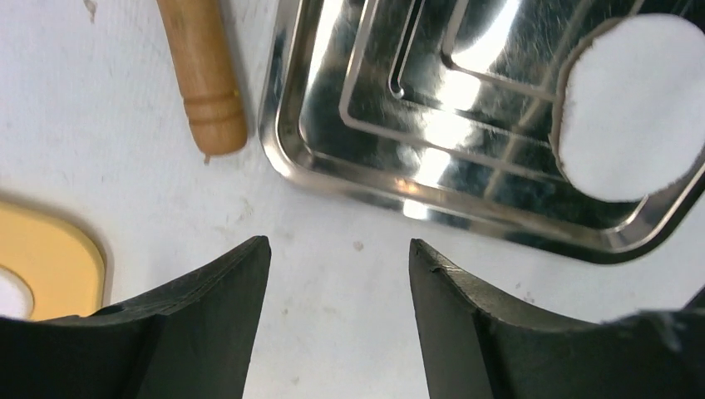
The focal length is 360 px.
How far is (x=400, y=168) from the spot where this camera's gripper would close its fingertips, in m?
0.085

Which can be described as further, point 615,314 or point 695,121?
point 615,314

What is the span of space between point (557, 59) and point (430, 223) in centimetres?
11.5

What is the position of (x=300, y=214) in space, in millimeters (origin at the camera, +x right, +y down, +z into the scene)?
(-32, 7, 231)

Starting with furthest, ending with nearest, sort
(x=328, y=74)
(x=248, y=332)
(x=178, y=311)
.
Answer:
(x=328, y=74), (x=248, y=332), (x=178, y=311)

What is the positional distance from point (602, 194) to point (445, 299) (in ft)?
0.624

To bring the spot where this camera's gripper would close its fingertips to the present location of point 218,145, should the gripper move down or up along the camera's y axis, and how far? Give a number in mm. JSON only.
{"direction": "up", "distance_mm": 47}

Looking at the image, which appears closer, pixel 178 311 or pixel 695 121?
pixel 178 311

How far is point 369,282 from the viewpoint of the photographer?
0.826 feet

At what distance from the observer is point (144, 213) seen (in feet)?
0.760

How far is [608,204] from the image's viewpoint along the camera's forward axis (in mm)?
225

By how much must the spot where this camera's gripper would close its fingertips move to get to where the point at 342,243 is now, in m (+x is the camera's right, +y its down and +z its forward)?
(0.000, 0.010, 0.090)

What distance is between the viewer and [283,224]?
0.234 metres

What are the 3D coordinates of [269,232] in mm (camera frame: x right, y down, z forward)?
(-53, 18, 236)

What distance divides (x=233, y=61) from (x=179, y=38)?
3.3cm

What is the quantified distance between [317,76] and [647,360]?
18.9cm

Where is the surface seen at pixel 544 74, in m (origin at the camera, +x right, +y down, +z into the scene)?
(0.105, -0.070, 0.194)

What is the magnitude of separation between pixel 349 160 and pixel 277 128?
46 mm

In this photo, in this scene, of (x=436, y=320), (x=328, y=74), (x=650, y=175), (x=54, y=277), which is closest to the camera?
(x=436, y=320)

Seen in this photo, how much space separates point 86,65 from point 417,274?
0.207 metres

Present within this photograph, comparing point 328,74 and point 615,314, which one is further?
point 615,314

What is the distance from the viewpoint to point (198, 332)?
8.3 cm

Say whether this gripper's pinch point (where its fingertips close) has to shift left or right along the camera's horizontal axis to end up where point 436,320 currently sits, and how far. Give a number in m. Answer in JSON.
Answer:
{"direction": "right", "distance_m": 0.029}

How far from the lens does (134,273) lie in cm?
25.1

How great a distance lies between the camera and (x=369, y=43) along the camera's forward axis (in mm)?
189

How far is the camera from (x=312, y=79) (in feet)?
0.645

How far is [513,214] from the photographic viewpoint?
0.753 feet
